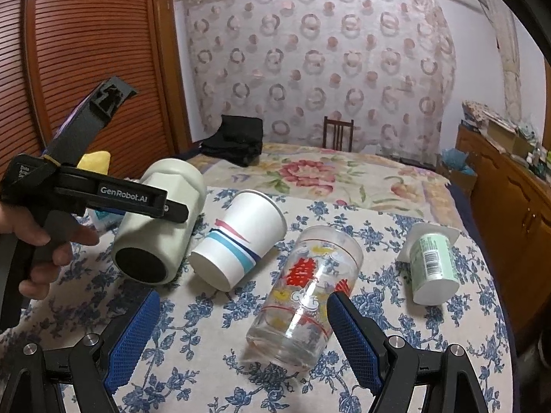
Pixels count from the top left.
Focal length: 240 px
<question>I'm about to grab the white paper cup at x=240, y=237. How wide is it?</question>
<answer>It's about 5.3cm across.</answer>
